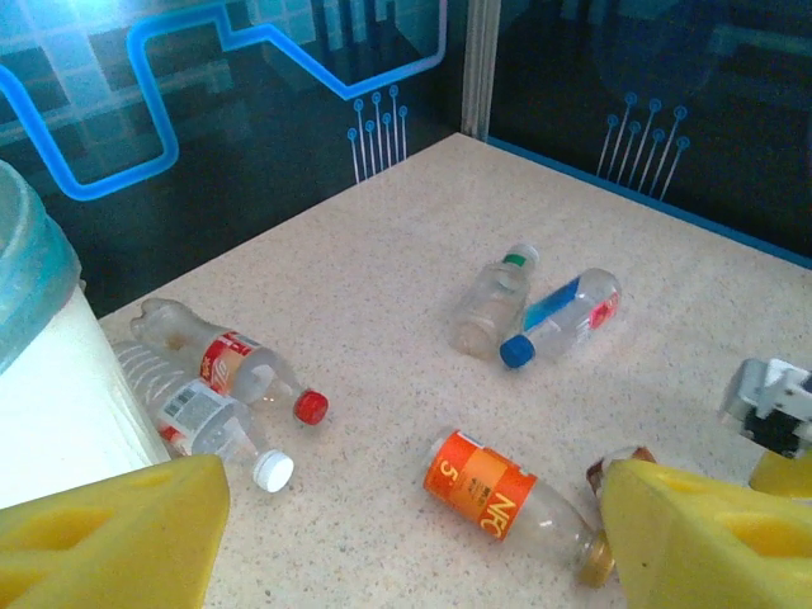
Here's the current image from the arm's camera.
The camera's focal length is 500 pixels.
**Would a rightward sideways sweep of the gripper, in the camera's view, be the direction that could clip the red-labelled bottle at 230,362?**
no

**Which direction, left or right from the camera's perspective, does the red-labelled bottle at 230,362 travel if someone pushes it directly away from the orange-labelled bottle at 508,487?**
left

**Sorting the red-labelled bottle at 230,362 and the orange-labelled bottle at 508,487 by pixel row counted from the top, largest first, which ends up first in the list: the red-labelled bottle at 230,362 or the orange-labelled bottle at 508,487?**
the orange-labelled bottle

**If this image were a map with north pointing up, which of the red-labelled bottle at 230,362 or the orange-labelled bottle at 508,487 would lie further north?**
the red-labelled bottle

